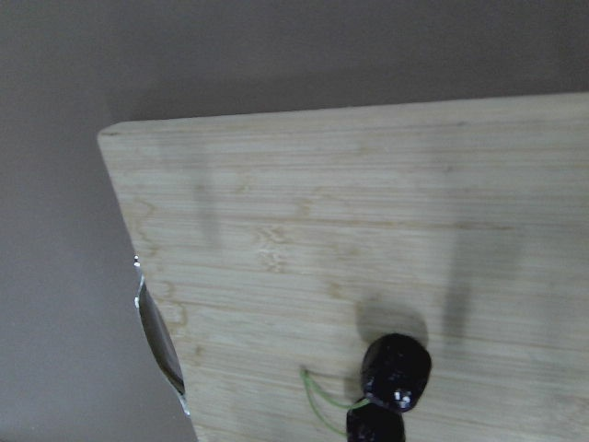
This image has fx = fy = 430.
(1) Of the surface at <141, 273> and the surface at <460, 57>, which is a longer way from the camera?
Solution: The surface at <141, 273>
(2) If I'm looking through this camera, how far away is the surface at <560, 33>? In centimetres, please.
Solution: 12.5 cm
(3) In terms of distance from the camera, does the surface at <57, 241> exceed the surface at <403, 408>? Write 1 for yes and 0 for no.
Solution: 1
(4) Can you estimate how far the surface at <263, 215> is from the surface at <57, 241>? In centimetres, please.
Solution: 14.6 cm
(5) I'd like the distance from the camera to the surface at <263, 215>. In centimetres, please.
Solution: 16.7 cm
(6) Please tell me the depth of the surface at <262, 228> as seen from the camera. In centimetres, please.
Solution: 17.1 cm
